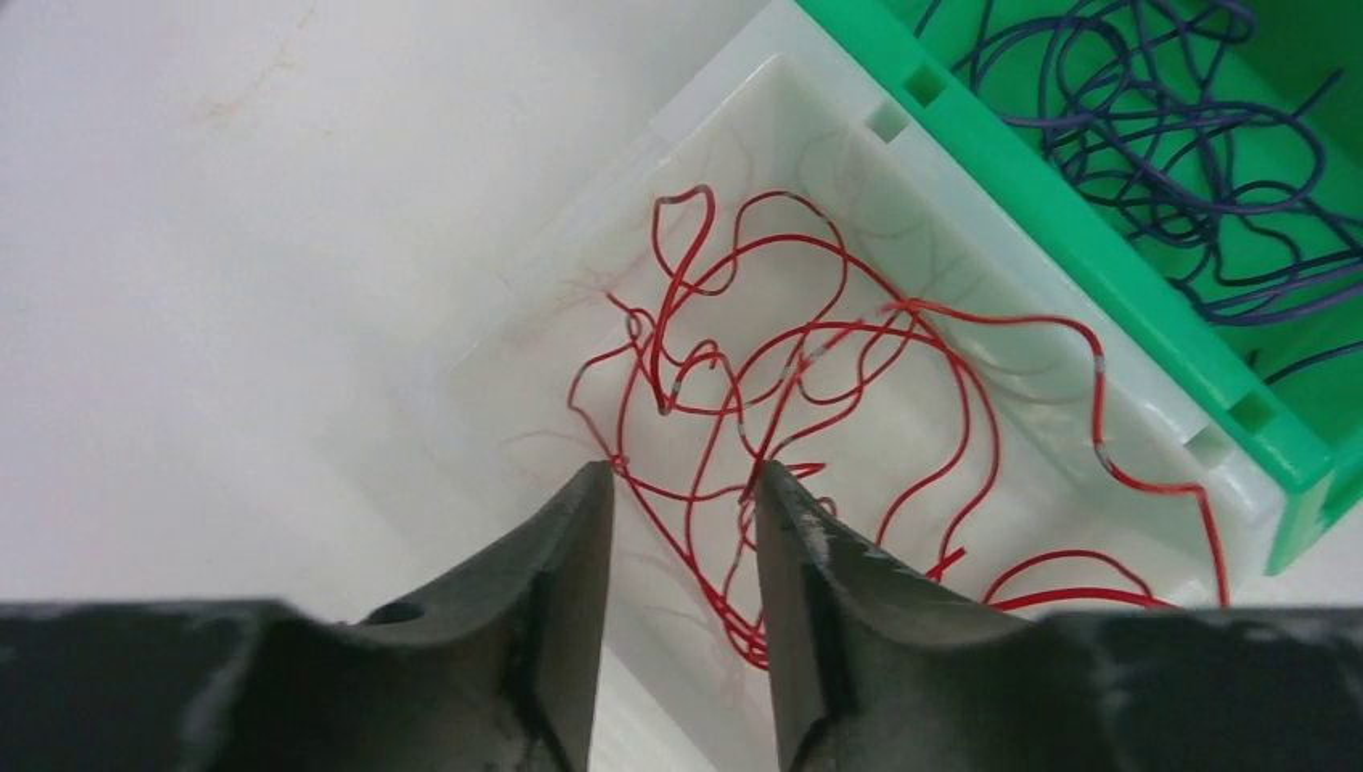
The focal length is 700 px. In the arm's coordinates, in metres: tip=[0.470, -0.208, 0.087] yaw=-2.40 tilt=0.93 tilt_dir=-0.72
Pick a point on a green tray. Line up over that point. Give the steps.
Green tray: at (1294, 422)
Spot straight below the gripper: (717, 456)
Offset right in the picture ≈ 0.117 m
Offset up in the picture ≈ 0.011 m
Picture right, in the arm's axes = (cos(yaw), sin(yaw)) = (cos(-2.40), sin(-2.40)) = (-0.737, -0.675)
Picture up, in the arm's axes = (-sin(yaw), cos(yaw)) = (0.675, -0.737)
Move = offset right × picture right + offset up × picture up = 0.117 × (-0.737, -0.675) + 0.011 × (0.675, -0.737) = (-0.079, -0.087) m
Target = tip + move = (0.470, -0.208) + (-0.079, -0.087) = (0.391, -0.295) m
Length of the move = √((-0.079)² + (-0.087)²) = 0.118 m
Lined up before the move (within 0.02 m)? 0.118 ≥ 0.02, so no
